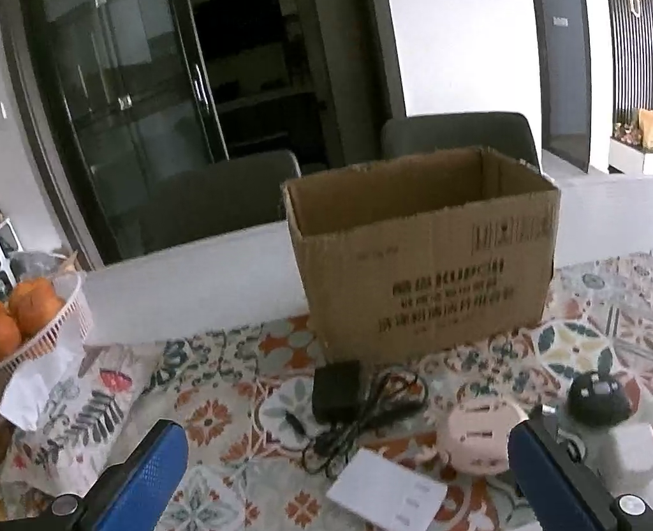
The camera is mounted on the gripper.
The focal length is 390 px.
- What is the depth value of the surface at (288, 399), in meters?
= 0.352
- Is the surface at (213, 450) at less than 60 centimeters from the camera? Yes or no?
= yes
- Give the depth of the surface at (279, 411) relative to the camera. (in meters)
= 0.341
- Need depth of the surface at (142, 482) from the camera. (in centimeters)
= 7.9
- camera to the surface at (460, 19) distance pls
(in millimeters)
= 1221
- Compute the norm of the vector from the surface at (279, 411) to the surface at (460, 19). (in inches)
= 58.9
